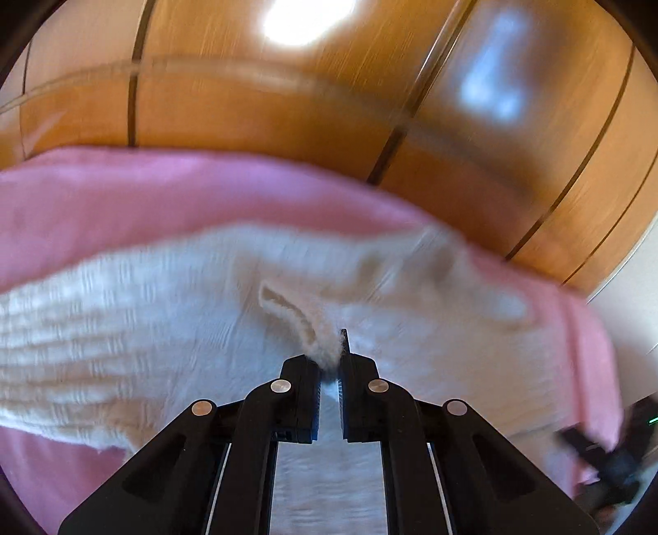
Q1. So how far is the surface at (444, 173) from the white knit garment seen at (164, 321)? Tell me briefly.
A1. It's about 414 mm.

